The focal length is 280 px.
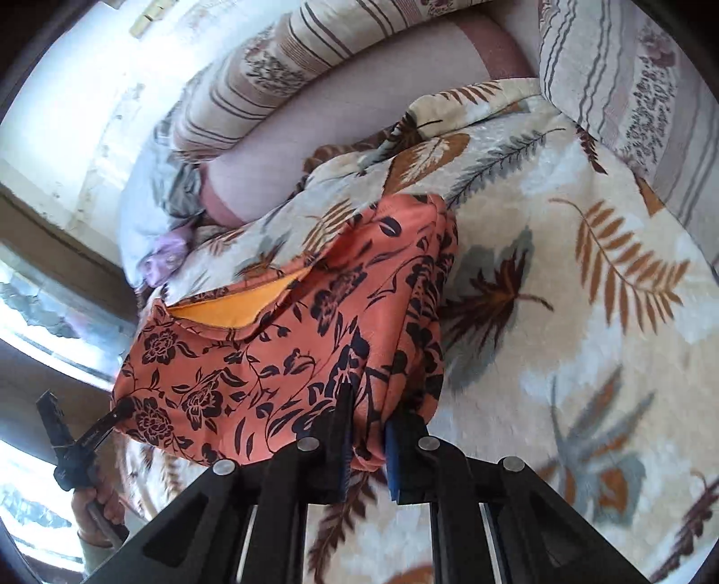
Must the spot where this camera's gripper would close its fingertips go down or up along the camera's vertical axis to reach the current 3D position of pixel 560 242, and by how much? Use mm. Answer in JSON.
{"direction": "up", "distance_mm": 104}

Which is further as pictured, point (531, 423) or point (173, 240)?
point (173, 240)

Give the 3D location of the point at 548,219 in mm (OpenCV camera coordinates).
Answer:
(176, -93, 211)

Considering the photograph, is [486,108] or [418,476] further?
[486,108]

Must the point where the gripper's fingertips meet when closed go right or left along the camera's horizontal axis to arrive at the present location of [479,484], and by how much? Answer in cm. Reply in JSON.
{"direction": "right", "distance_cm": 3.1}

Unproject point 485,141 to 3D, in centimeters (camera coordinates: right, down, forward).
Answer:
(17.2, -25.2, 31.1)

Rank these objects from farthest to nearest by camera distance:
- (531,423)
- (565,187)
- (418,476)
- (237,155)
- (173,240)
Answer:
1. (173,240)
2. (237,155)
3. (565,187)
4. (531,423)
5. (418,476)

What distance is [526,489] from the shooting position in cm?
5.2

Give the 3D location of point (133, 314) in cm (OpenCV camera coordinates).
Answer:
(-111.9, -1.3, 99.1)

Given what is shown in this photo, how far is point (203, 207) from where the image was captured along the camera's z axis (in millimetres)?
585

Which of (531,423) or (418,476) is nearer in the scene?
(418,476)

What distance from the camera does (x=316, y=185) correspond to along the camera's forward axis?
46.3 cm

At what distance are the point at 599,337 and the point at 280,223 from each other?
1.644ft

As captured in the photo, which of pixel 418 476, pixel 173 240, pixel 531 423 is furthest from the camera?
pixel 173 240

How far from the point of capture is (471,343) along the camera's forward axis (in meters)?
0.231

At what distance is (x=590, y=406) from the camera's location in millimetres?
152

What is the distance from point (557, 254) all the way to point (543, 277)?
0.027 meters

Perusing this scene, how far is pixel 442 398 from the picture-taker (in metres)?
0.226

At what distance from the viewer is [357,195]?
1.293 ft

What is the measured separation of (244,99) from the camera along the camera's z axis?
311mm

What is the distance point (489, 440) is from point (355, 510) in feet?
0.446

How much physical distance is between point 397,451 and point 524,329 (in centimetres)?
18.3

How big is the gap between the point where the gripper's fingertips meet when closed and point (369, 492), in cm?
14.7

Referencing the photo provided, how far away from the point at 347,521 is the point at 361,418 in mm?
197

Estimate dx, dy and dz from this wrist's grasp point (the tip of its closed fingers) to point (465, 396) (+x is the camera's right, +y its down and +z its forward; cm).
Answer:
(8.3, 3.1, 8.7)

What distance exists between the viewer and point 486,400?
204mm

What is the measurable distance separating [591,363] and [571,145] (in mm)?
276
